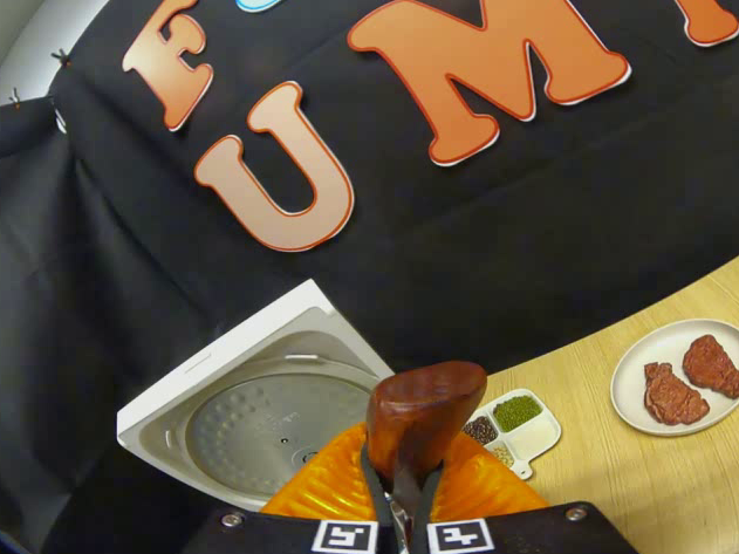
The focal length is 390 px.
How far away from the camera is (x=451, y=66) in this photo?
433mm

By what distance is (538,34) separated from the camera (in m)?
0.373

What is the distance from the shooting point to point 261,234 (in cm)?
66.0

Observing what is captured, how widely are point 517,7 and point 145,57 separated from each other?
2.159 ft

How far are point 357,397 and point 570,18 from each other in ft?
1.891

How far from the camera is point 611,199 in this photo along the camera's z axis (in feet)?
1.555

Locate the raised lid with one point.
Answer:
(267, 419)

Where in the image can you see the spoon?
(424, 415)

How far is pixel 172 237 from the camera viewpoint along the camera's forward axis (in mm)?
722

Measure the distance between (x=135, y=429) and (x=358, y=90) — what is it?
532mm

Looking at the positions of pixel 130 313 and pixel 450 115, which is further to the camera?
pixel 130 313

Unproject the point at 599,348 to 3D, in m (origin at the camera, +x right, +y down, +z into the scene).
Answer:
(0.372, 0.141, 0.526)

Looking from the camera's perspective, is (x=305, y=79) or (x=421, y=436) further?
(x=305, y=79)

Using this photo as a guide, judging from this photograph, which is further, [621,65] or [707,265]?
[707,265]

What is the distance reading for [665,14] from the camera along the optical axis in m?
0.280

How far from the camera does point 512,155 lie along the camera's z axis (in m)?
0.484

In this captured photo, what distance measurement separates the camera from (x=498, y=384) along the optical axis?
619 mm

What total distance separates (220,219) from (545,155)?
0.586 m

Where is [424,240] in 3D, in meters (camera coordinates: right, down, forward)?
(0.088, -0.065, 0.594)
